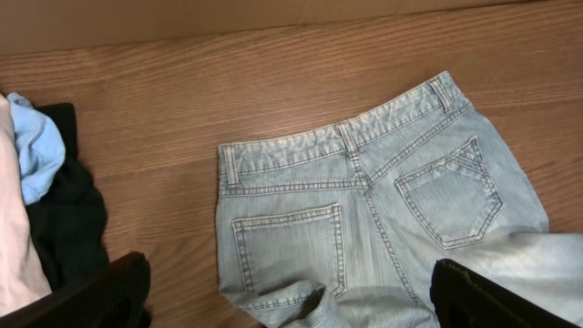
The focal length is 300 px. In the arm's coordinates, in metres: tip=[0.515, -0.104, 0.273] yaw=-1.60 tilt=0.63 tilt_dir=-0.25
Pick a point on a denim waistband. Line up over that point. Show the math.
Denim waistband: at (266, 155)
Going straight down, the gripper lands at: (255, 227)
Offset right in the picture ≈ 0.010 m
Offset up in the picture ≈ 0.091 m
Picture right, in the arm's axes = (cos(yaw), sin(yaw)) = (cos(-1.60), sin(-1.60)) = (-0.029, -1.000)
Picture up, in the arm's axes = (-sin(yaw), cos(yaw)) = (1.000, -0.029)
Move = offset right × picture right + offset up × picture up = 0.010 × (-0.029, -1.000) + 0.091 × (1.000, -0.029) = (0.091, -0.013) m
New position = tip + move = (0.515, -0.104) + (0.091, -0.013) = (0.606, -0.117) m
Distance to move = √(0.091² + (-0.013)²) = 0.092 m
Lined up before moving (within 0.02 m)? 0.092 ≥ 0.02, so no
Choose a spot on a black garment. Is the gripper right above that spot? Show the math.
Black garment: at (67, 215)
Going straight down, the gripper lands at: (255, 227)
Offset right in the picture ≈ -0.205 m
Offset up in the picture ≈ 0.012 m
Picture right, in the arm's axes = (cos(yaw), sin(yaw)) = (cos(-1.60), sin(-1.60)) = (-0.029, -1.000)
Picture up, in the arm's axes = (-sin(yaw), cos(yaw)) = (1.000, -0.029)
Move = offset right × picture right + offset up × picture up = -0.205 × (-0.029, -1.000) + 0.012 × (1.000, -0.029) = (0.018, 0.205) m
New position = tip + move = (0.515, -0.104) + (0.018, 0.205) = (0.533, 0.101) m
Distance to move = √(0.018² + 0.205²) = 0.206 m
Lined up (within 0.02 m)? 0.206 ≥ 0.02, so no
